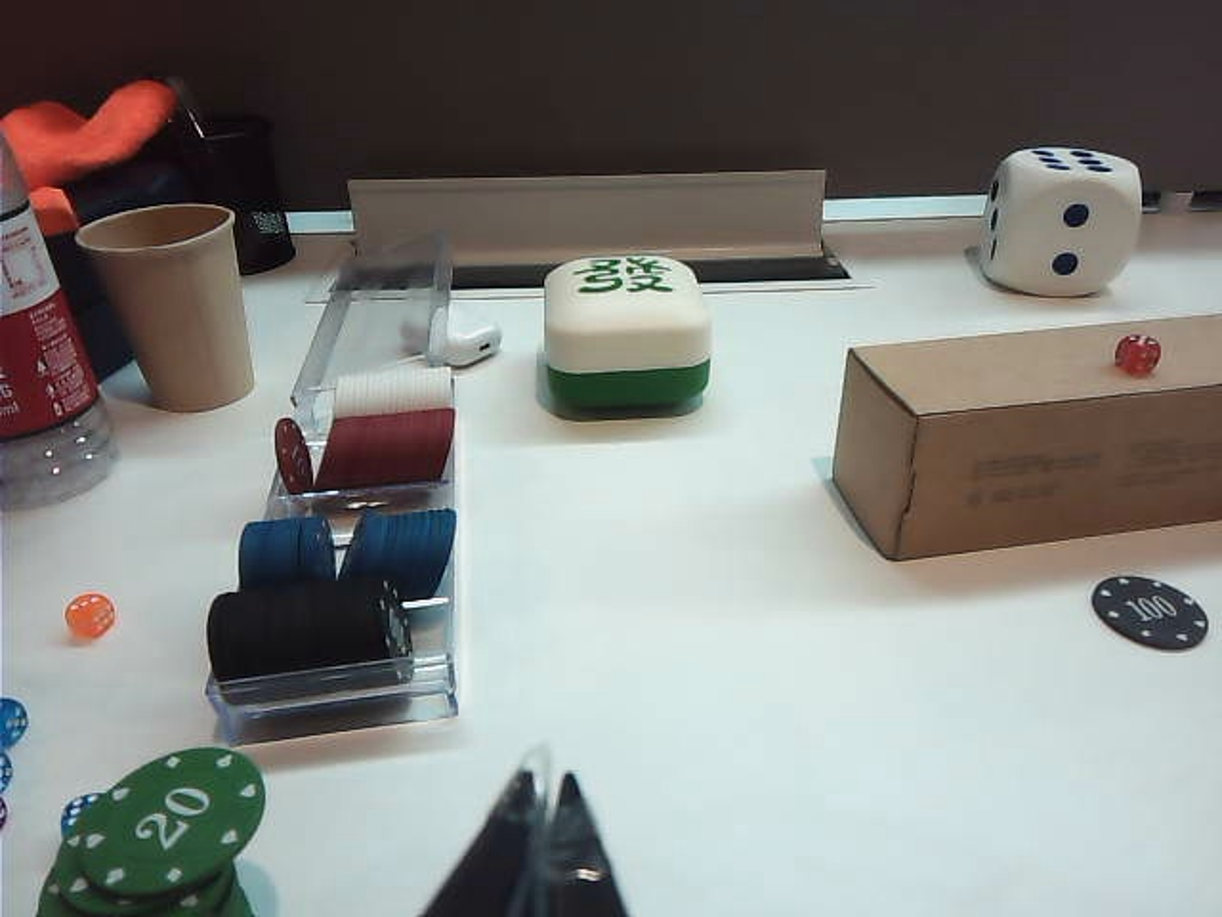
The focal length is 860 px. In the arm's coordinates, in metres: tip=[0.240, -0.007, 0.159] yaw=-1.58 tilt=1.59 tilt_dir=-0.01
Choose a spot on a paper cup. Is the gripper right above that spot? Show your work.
Paper cup: at (174, 308)
Where the gripper would land: below the picture
Offset right in the picture ≈ -0.221 m
Offset up in the picture ≈ 0.353 m
Picture right, in the arm's axes = (cos(yaw), sin(yaw)) = (cos(-1.58), sin(-1.58)) = (-0.009, -1.000)
Picture up, in the arm's axes = (-sin(yaw), cos(yaw)) = (1.000, -0.009)
Move = offset right × picture right + offset up × picture up = -0.221 × (-0.009, -1.000) + 0.353 × (1.000, -0.009) = (0.355, 0.218) m
Goal = tip + move = (0.240, -0.007) + (0.355, 0.218) = (0.595, 0.211) m
Distance to move = √(0.355² + 0.218²) = 0.417 m
Lined up (within 0.02 m)? 0.417 ≥ 0.02, so no
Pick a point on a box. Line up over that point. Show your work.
Box: at (1041, 440)
Where the gripper would land: below the picture
Offset right in the picture ≈ 0.164 m
Offset up in the picture ≈ 0.236 m
Picture right, in the arm's axes = (cos(yaw), sin(yaw)) = (cos(-1.58), sin(-1.58)) = (-0.009, -1.000)
Picture up, in the arm's axes = (-sin(yaw), cos(yaw)) = (1.000, -0.009)
Move = offset right × picture right + offset up × picture up = 0.164 × (-0.009, -1.000) + 0.236 × (1.000, -0.009) = (0.235, -0.166) m
Goal = tip + move = (0.240, -0.007) + (0.235, -0.166) = (0.475, -0.173) m
Distance to move = √(0.235² + (-0.166)²) = 0.288 m
Already lined up (within 0.02 m)? 0.288 ≥ 0.02, so no
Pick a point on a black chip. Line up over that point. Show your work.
Black chip: at (1150, 612)
Where the gripper would land: below the picture
Offset right in the picture ≈ 0.196 m
Offset up in the picture ≈ 0.196 m
Picture right, in the arm's axes = (cos(yaw), sin(yaw)) = (cos(-1.58), sin(-1.58)) = (-0.009, -1.000)
Picture up, in the arm's axes = (-sin(yaw), cos(yaw)) = (1.000, -0.009)
Move = offset right × picture right + offset up × picture up = 0.196 × (-0.009, -1.000) + 0.196 × (1.000, -0.009) = (0.194, -0.198) m
Goal = tip + move = (0.240, -0.007) + (0.194, -0.198) = (0.434, -0.205) m
Distance to move = √(0.194² + (-0.198)²) = 0.277 m
Already lined up (within 0.02 m)? 0.277 ≥ 0.02, so no
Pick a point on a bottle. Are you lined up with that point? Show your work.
Bottle: at (42, 352)
Where the gripper would land: below the picture
Offset right in the picture ≈ -0.242 m
Offset up in the picture ≈ 0.280 m
Picture right, in the arm's axes = (cos(yaw), sin(yaw)) = (cos(-1.58), sin(-1.58)) = (-0.009, -1.000)
Picture up, in the arm's axes = (-sin(yaw), cos(yaw)) = (1.000, -0.009)
Move = offset right × picture right + offset up × picture up = -0.242 × (-0.009, -1.000) + 0.280 × (1.000, -0.009) = (0.282, 0.239) m
Goal = tip + move = (0.240, -0.007) + (0.282, 0.239) = (0.522, 0.232) m
Distance to move = √(0.282² + 0.239²) = 0.370 m
Lined up (within 0.02 m)? 0.370 ≥ 0.02, so no
